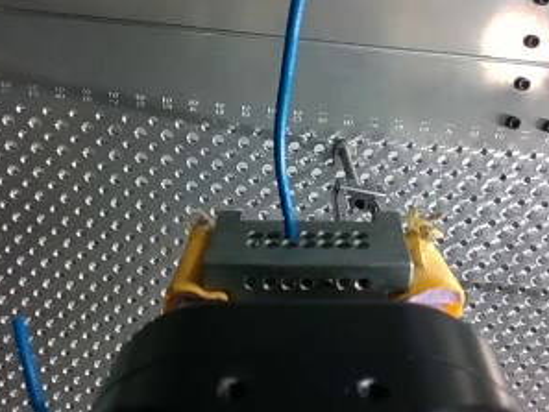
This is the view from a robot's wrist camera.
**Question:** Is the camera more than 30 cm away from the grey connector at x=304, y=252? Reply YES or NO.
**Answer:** NO.

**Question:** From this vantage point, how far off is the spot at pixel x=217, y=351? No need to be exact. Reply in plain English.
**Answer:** The camera is 8 cm from the spot at pixel x=217, y=351.

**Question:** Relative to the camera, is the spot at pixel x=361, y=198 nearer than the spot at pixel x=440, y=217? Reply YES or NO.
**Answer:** YES.

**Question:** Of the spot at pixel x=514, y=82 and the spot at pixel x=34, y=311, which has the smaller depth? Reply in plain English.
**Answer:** I'd say the spot at pixel x=514, y=82.

